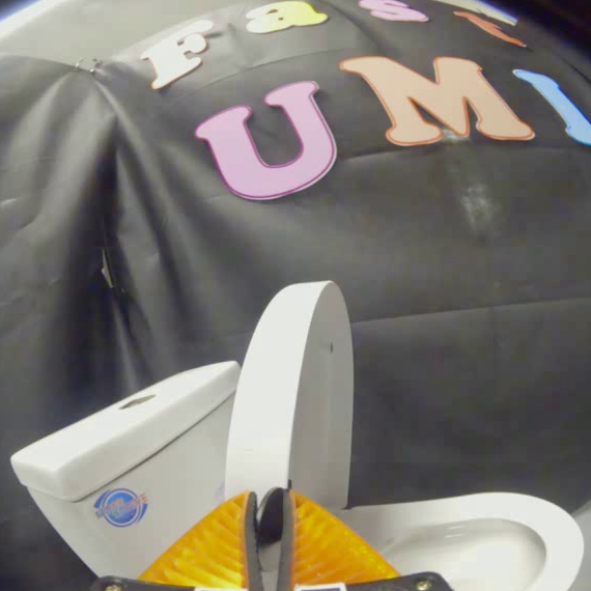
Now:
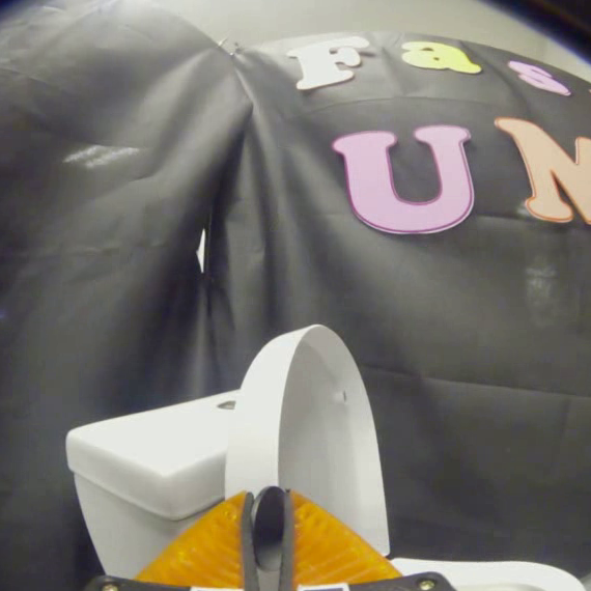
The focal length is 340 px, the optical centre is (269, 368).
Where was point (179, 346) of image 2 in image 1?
[109, 358]
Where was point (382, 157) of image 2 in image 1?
[241, 131]
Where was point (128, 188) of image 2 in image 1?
[16, 239]
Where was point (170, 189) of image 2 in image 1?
[54, 225]
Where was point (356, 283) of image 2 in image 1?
[248, 256]
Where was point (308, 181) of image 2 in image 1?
[185, 172]
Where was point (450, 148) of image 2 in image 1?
[302, 104]
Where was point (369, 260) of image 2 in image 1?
[256, 230]
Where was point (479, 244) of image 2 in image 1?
[354, 185]
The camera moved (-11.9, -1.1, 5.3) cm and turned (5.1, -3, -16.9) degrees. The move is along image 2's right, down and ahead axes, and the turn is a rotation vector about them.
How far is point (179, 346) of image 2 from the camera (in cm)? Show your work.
In image 1: (109, 358)
Lens distortion: too large to triangulate
Estimated depth ~ 58.5 cm
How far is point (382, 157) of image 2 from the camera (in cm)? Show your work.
In image 1: (241, 131)
Lens distortion: too large to triangulate
Estimated depth ~ 64.4 cm
